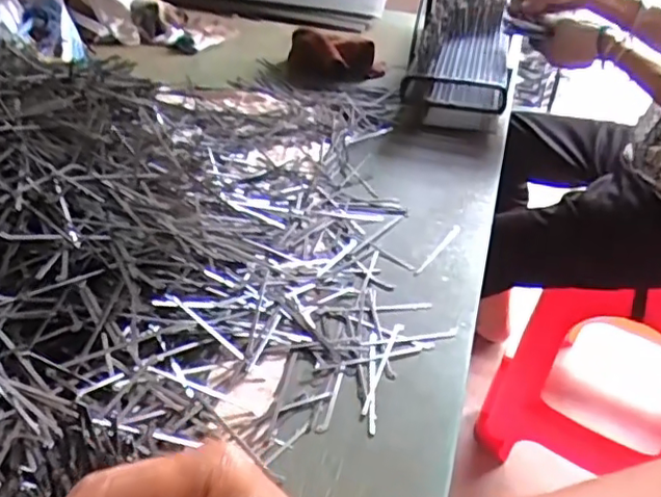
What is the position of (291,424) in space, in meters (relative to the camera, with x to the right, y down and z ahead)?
(-0.030, 0.135, 0.497)

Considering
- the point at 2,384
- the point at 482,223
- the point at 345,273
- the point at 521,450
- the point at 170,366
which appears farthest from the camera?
the point at 521,450

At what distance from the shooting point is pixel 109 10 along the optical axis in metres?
1.230

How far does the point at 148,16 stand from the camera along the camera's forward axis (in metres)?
1.251

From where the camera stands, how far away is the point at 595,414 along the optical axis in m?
1.358

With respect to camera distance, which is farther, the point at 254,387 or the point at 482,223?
the point at 482,223

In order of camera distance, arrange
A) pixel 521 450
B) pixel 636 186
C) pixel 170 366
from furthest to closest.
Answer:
pixel 521 450, pixel 636 186, pixel 170 366

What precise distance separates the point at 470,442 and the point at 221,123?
31.85 inches

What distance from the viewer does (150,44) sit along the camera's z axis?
4.103 feet

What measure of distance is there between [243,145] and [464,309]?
1.382 ft

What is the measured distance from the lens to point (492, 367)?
1.455 metres

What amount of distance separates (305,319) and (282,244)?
127 millimetres

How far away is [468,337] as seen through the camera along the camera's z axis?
0.594 meters

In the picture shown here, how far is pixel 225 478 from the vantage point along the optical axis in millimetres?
232

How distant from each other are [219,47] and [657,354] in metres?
1.150

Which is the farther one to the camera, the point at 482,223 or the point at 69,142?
the point at 482,223

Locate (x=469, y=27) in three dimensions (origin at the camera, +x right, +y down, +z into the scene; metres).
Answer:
(0.277, -0.441, 1.264)

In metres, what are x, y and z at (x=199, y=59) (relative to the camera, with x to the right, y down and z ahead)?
(-0.251, -0.361, 1.218)

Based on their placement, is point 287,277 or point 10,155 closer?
point 10,155

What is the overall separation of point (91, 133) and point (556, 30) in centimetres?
67.5

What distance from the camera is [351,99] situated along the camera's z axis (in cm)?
107.2

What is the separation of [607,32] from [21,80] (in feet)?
2.544

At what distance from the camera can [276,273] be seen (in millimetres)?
638
